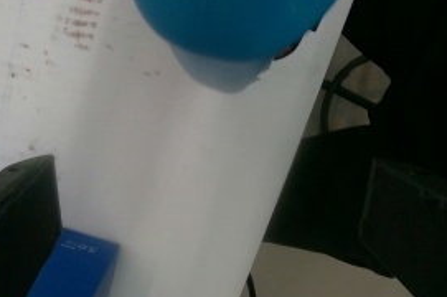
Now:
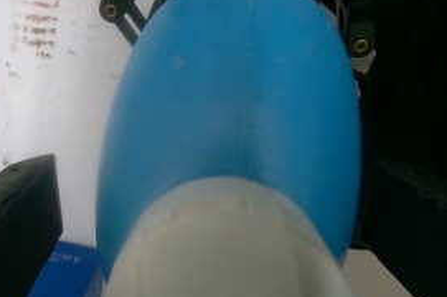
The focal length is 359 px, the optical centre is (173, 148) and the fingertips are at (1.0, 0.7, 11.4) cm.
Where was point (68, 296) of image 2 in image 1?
[83, 282]
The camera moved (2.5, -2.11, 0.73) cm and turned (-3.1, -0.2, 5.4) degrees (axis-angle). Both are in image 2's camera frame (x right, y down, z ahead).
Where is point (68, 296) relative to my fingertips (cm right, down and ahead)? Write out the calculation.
In image 1: (83, 282)
Lens distortion: small
Without the rotation = (83, 282) rotated by (3.1, 0.2, -5.4) degrees = (98, 268)
Parallax in x = 98 - 68 = 30 px
Pixels from centre = 98 - 173 = -75 px
Depth = (focal length * move right - pixels from centre * move ahead) / parallax = (359 * 2.5 - (-75) * 0.73) / 30 = (897.5 - (-54.75)) / 30 = 952.25 / 30 = 31.7 cm
Right of the camera = (x - centre x) * depth / focal length = (68 - 173) * 31.7 / 359 = -9.3 cm
Down from the camera = (y - centre y) * depth / focal length = (296 - 148) * 31.7 / 359 = 13.1 cm
Offset = (right, down, depth) - fingertips = (-9.3, 13.1, 31.7) - (1.0, 0.7, 11.4) = (-10.3, 12.4, 20.3) cm
If I closed now, would that point be between the fingertips? no
